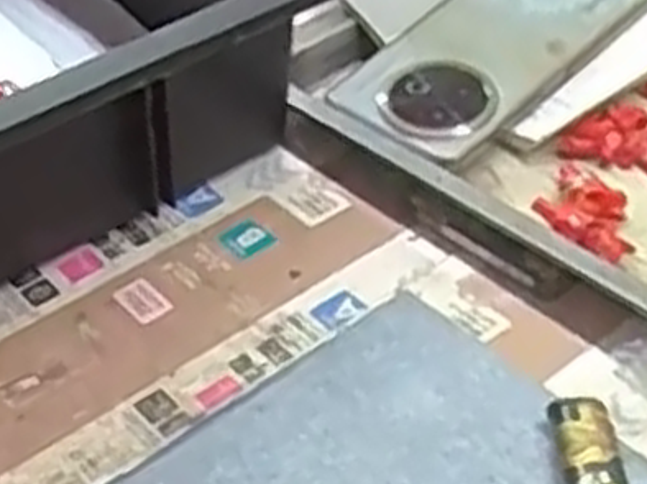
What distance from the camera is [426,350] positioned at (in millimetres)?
461

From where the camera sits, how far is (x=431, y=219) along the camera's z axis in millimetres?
501

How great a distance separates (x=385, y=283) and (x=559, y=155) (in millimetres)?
108

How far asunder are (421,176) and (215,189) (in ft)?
0.294

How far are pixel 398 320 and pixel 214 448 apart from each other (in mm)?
92

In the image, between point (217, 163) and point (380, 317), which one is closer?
point (380, 317)

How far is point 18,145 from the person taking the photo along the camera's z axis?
428 millimetres

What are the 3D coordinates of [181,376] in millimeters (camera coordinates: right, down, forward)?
(-53, 50, 452)

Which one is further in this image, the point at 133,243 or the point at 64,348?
the point at 133,243

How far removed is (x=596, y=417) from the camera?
42.2 centimetres

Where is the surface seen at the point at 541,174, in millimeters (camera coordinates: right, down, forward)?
(92, -29, 534)

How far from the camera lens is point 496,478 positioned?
0.417 metres

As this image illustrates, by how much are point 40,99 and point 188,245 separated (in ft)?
0.350

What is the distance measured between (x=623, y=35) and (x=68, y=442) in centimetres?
32.3

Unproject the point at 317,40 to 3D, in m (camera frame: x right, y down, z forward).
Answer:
(-0.003, -0.098, 0.596)

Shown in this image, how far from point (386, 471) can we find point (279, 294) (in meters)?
0.095

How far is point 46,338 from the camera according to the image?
464 millimetres

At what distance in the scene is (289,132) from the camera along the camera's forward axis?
1.821ft

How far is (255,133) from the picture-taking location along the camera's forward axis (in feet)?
1.762

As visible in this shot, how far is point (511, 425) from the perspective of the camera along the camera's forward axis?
43.2 cm
